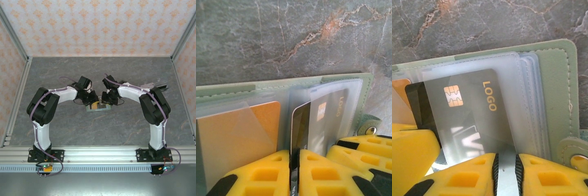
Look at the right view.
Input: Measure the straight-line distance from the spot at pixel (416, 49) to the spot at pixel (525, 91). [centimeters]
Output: ~6.9 cm
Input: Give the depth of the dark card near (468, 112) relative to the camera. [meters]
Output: ~0.089 m
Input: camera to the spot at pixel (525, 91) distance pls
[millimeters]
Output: ~74 mm
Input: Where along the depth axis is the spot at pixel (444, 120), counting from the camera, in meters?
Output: ~0.095 m
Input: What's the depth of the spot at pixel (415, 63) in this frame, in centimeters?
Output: ~10.5 cm
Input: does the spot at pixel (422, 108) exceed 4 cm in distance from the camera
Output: yep
